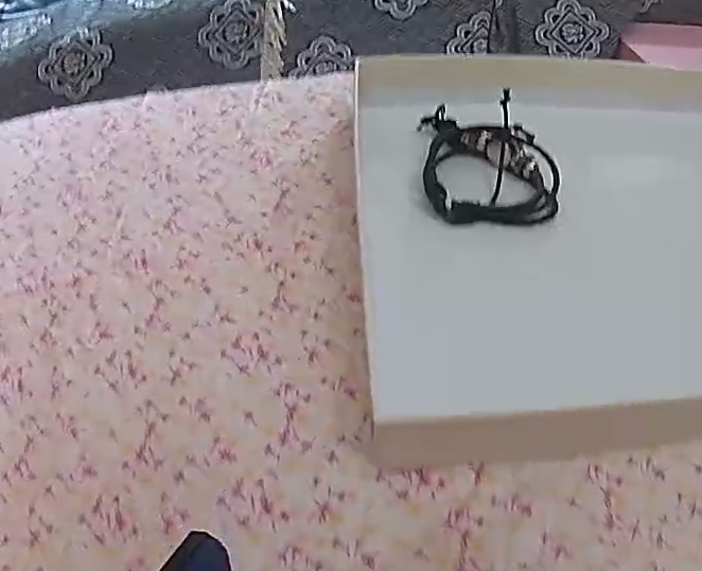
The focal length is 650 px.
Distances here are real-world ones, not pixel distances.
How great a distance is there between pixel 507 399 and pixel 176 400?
0.421ft

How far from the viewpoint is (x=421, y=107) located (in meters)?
0.38

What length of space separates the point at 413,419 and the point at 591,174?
0.20 metres

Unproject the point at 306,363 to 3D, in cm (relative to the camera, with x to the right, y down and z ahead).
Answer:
(-1.8, 3.0, 25.8)

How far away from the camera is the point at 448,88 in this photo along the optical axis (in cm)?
37.1

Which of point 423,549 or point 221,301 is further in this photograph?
point 221,301

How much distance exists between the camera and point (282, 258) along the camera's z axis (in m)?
0.30

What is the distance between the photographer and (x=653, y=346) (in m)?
0.25

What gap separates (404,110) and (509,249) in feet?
0.41

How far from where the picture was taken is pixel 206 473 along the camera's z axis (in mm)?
226

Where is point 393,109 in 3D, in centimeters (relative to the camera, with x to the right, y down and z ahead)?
(2.2, -10.3, 37.5)

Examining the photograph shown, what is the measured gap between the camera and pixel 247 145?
0.36 metres

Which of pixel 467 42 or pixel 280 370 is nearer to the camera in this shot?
pixel 280 370

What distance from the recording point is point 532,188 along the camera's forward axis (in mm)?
323

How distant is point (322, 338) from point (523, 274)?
0.303 feet

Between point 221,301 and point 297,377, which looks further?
point 221,301

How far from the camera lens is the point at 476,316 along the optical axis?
0.27m
